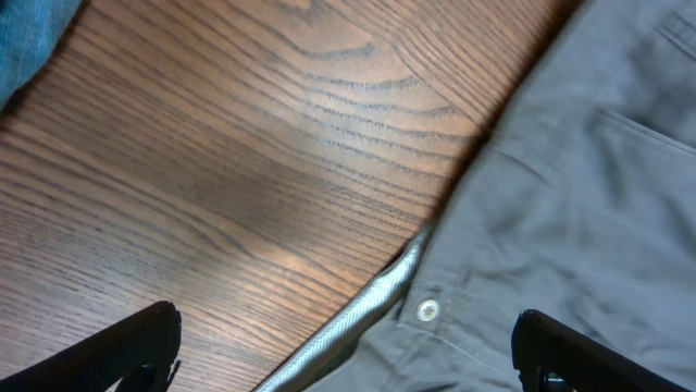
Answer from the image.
> How far is the grey shorts at (563, 239) from where the fingertips are?
A: 23 cm
B: 15 cm
C: 53 cm
D: 35 cm
A
> Give me the side offset to the blue denim at (35, 20), measured from the fingertips.
A: 12 cm to the left
B: 12 cm to the right
A
> Project the fingertip-to-blue denim at (35, 20) vector onto the approach axis: how long is it?
A: 4 cm
B: 2 cm
C: 15 cm
D: 8 cm
D
> For the gripper to line up with the blue denim at (35, 20), what vertical move in the gripper frame is needed?
A: 7 cm up
B: 7 cm down
A
